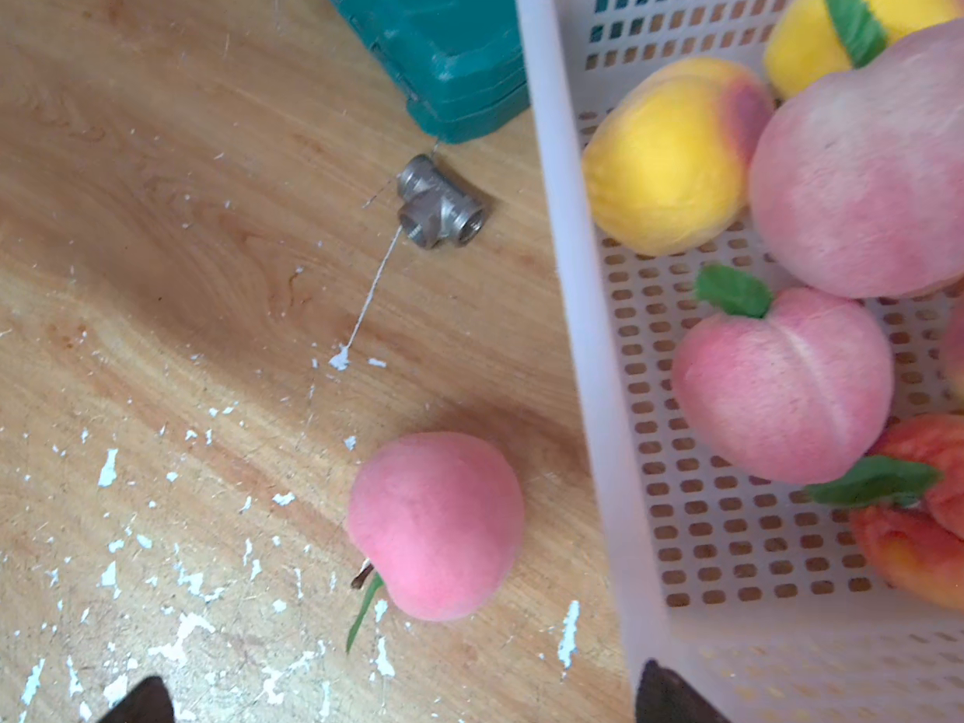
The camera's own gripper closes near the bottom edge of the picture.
Q: Tell me how to nudge the arm so it's aiming right at the small metal fitting at pixel (441, 211).
A: right 1.5 cm and up 4.9 cm
Q: How far is the small metal fitting at pixel (441, 211) from where the picture was taken?
A: 28.3 cm
